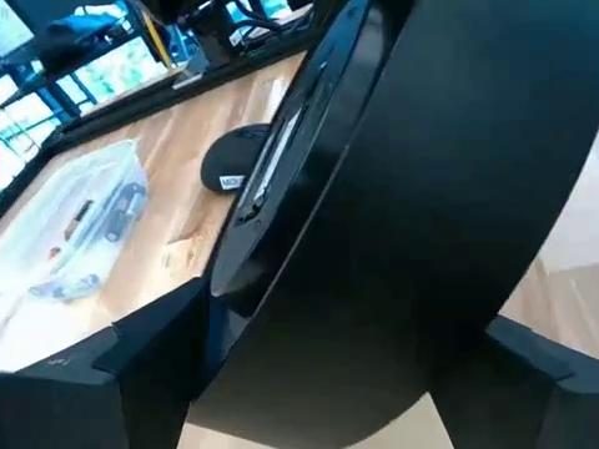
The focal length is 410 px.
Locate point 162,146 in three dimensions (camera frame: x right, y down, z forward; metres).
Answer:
(-0.175, -0.099, 0.504)

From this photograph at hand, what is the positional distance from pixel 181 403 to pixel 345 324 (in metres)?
0.031

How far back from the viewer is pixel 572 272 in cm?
20.6

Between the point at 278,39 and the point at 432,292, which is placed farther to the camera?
the point at 278,39

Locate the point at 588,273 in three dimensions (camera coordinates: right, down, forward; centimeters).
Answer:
(13.9, 2.4, 20.3)

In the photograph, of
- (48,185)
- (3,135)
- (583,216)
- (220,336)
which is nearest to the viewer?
(220,336)

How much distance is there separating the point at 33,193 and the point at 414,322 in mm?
642

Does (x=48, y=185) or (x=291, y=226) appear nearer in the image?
(x=291, y=226)

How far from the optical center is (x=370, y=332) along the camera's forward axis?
67 millimetres

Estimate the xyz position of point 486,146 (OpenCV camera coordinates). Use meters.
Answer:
(0.026, -0.011, 0.059)

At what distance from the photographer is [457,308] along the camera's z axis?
0.067 metres

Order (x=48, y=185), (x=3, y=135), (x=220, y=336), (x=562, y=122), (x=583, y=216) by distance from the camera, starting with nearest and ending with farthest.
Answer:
1. (x=562, y=122)
2. (x=220, y=336)
3. (x=583, y=216)
4. (x=48, y=185)
5. (x=3, y=135)

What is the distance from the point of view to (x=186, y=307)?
3.23 inches

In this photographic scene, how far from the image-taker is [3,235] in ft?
1.593

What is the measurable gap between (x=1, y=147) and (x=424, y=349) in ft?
11.637

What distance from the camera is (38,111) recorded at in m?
2.582

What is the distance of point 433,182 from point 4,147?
354.7 cm

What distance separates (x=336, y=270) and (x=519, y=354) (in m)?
0.032

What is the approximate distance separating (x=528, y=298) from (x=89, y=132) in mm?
632

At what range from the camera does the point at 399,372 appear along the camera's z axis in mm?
72

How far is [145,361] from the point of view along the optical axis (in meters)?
0.062

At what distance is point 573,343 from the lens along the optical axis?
18.3cm
